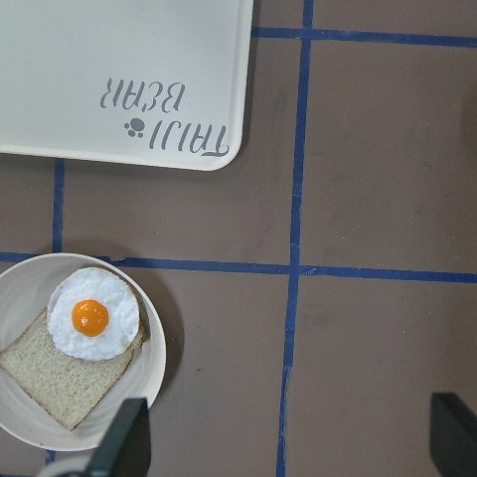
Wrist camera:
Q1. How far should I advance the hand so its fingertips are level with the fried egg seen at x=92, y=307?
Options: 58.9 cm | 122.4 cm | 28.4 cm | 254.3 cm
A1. 28.4 cm

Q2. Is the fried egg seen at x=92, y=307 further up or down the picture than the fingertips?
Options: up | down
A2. up

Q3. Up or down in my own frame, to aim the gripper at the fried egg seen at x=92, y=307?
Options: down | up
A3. down

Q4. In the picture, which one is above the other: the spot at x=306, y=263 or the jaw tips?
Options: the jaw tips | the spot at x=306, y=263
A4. the spot at x=306, y=263

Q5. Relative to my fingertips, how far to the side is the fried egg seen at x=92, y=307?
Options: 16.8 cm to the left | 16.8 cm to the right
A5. 16.8 cm to the left

